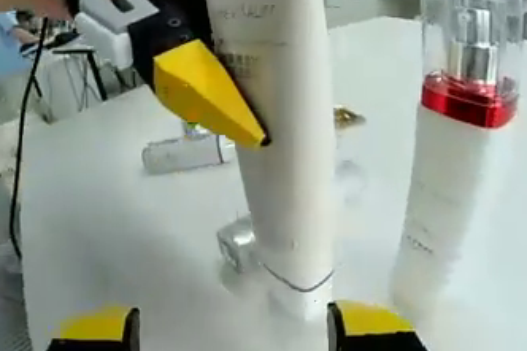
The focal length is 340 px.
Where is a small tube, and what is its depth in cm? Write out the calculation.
Position in the image: (183, 154)
Endpoints: (141, 159), (223, 145)
Size in pixels = √((223 − 141)² + (159 − 145)²) = 83 px
Physical size ≈ 8.8 cm
Distance from the camera = focal length × physical size ÷ size in pixels = 340 × 8.8 ÷ 83 = 36.0 cm
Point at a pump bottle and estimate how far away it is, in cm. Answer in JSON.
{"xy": [454, 154], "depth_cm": 10.7}
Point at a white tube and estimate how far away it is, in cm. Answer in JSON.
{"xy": [276, 105], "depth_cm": 11.2}
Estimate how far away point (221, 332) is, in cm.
17.9
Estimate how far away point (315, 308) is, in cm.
17.0
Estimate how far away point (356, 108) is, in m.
0.41
